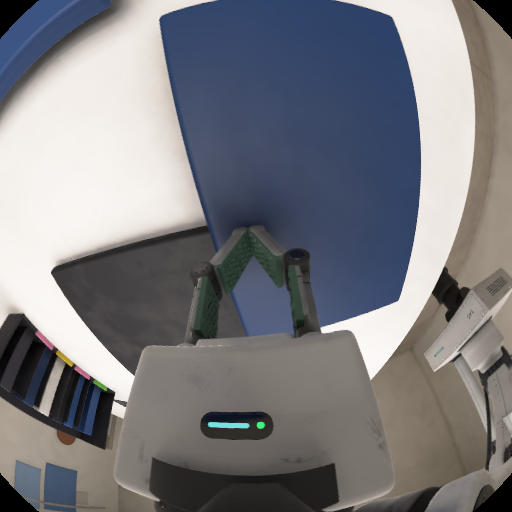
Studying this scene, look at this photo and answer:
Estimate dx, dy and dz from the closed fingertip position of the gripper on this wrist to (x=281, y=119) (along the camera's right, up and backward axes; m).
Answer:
(0.022, 0.089, 0.036)

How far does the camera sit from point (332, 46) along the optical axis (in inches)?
3.49

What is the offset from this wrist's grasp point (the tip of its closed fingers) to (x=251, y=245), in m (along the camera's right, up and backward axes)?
(0.001, -0.001, -0.001)

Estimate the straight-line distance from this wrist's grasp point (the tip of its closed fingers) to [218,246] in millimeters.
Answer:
29

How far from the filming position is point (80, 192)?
0.536ft

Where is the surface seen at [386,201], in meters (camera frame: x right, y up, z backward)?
(0.123, 0.051, -0.159)

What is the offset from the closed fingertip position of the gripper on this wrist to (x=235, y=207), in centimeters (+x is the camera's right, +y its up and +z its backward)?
(-1.2, 2.9, 0.5)

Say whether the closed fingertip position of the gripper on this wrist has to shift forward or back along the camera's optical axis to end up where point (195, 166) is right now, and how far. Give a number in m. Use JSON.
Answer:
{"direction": "back", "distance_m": 0.024}

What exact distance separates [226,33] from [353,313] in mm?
313

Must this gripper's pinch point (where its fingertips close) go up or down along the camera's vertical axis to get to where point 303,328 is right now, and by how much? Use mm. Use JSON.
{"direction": "down", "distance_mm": 41}

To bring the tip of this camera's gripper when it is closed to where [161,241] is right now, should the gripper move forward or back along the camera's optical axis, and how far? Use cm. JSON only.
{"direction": "forward", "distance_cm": 3.6}

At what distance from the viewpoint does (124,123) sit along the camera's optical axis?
136mm

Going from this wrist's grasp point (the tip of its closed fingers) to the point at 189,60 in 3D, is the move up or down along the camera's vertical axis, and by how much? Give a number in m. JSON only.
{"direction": "up", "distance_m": 0.132}

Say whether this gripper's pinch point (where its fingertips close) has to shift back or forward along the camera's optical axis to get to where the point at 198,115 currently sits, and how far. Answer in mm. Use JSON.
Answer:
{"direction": "back", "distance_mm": 43}

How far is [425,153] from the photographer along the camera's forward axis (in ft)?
0.571

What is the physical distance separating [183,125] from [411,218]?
23.1 cm

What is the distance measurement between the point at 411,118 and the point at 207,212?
209 millimetres

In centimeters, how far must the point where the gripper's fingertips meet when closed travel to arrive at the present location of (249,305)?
7.5

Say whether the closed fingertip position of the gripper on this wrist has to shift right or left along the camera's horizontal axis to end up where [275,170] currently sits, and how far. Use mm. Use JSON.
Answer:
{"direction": "right", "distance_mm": 19}

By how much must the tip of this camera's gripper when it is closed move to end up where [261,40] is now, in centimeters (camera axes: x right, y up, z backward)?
(0.8, 14.8, 7.1)
